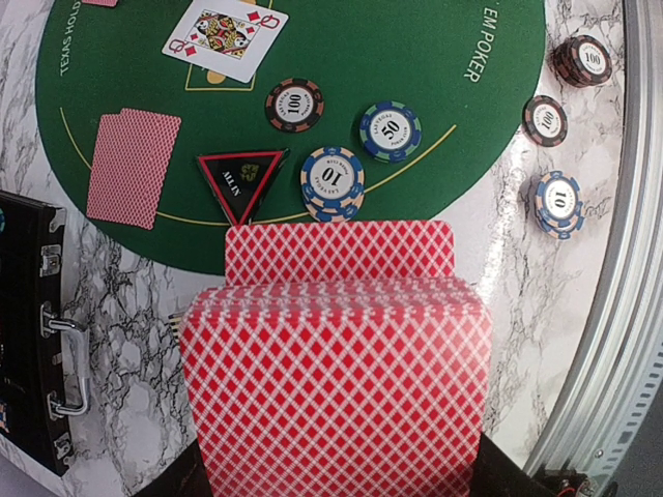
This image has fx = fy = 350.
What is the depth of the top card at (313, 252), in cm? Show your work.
Actual size ~ 6.3 cm
Edge pixels: (224, 256), (454, 246)
Apparent size = sqrt((454 - 224)**2 + (256 - 246)**2) = 230 px
Distance = focal length * actual size / apparent size = 350 * 6.3 / 230 = 9.6 cm
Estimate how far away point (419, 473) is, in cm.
6.7
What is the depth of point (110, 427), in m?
0.270
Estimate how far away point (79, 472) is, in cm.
28.4
